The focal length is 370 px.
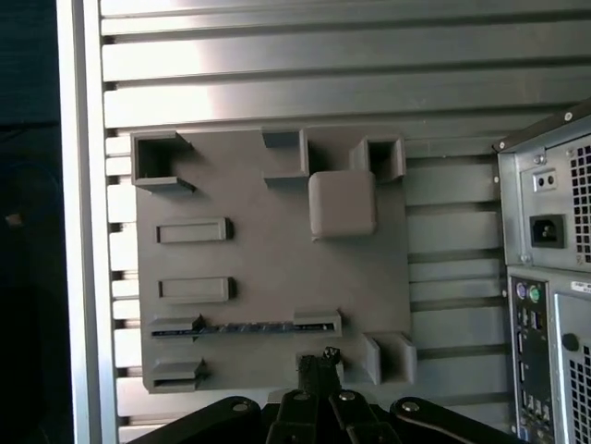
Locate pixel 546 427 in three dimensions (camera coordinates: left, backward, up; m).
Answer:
(-0.177, -0.254, -0.141)

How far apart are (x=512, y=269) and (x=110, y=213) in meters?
0.327

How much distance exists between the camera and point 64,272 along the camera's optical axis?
3.666ft

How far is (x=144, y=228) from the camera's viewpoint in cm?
29.4

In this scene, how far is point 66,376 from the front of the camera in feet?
3.653

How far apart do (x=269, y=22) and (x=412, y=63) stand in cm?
12.5

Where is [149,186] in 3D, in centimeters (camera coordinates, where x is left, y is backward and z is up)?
(10.6, -26.6, 3.0)

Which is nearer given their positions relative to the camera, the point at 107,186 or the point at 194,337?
the point at 194,337

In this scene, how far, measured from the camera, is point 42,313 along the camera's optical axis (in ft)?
3.658

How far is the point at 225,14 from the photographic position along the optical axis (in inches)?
12.04

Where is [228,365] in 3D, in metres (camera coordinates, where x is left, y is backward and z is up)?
(0.052, -0.292, -0.111)

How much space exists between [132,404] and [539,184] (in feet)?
1.185

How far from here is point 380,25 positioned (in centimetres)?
30.6

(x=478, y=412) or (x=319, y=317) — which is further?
(x=478, y=412)

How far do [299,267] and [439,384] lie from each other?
0.149 m

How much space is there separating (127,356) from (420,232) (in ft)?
0.856

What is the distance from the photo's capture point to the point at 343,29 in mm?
305

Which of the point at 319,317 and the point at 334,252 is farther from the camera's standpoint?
the point at 334,252

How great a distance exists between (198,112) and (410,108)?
177 mm

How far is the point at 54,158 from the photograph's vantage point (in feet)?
3.690

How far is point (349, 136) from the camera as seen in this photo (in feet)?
0.975
